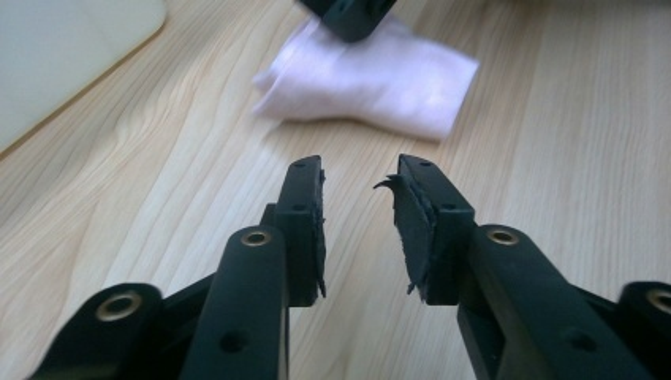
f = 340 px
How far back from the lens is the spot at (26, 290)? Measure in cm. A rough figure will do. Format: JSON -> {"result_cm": 14}
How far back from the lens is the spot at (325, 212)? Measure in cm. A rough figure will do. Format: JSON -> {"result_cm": 16}
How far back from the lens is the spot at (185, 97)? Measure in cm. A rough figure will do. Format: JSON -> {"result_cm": 20}
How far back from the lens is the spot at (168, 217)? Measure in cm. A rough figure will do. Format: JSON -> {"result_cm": 16}
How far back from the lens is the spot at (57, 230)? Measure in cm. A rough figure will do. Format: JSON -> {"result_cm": 16}
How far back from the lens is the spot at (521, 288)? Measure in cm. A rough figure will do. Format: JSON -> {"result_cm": 6}
